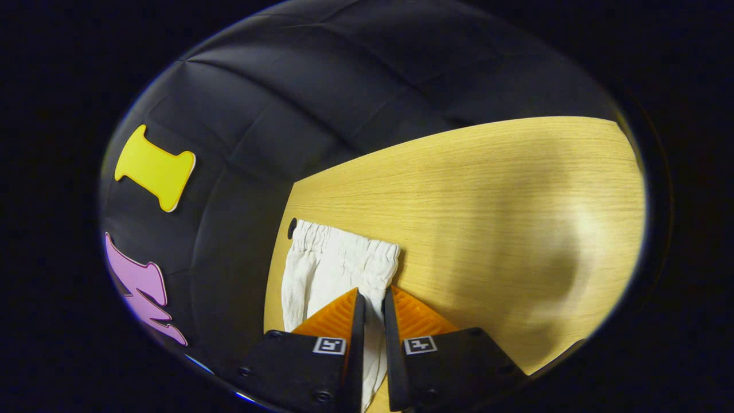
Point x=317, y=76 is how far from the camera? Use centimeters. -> ~37.1 centimeters
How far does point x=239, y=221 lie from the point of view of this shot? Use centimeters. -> ~42.8 centimeters
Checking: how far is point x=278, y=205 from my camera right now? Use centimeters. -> ~52.3 centimeters
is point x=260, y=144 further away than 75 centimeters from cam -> no
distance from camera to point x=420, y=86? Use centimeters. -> ~38.7 centimeters
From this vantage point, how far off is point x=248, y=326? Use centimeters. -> ~36.3 centimeters
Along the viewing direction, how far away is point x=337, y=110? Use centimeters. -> ~46.7 centimeters
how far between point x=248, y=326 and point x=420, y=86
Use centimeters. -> ~94.3 centimeters
